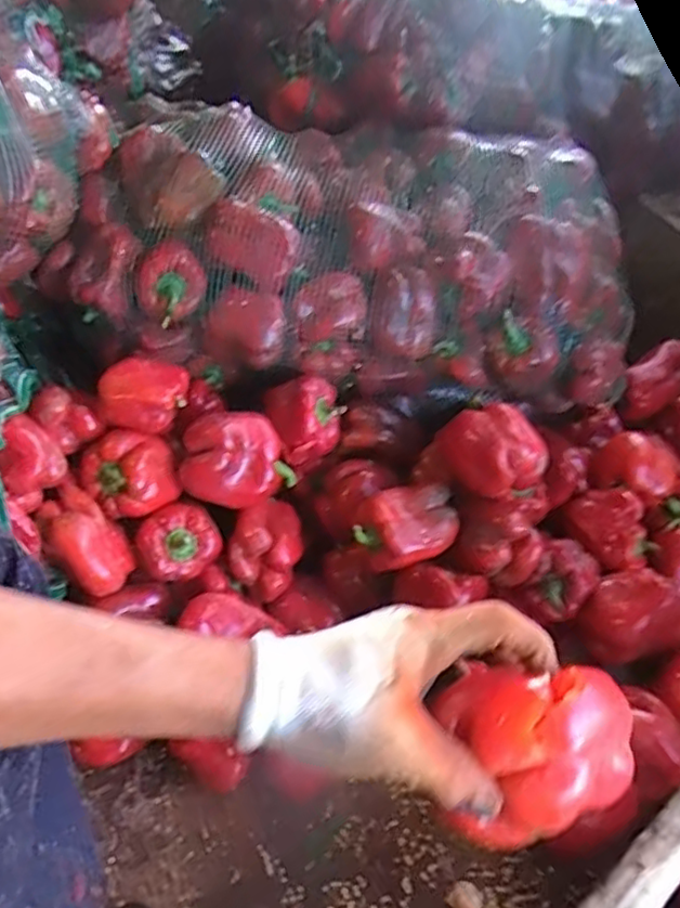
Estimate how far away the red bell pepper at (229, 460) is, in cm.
79.2
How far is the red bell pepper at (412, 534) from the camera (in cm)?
78.7
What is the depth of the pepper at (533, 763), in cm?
34.8
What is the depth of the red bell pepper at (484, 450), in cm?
79.3
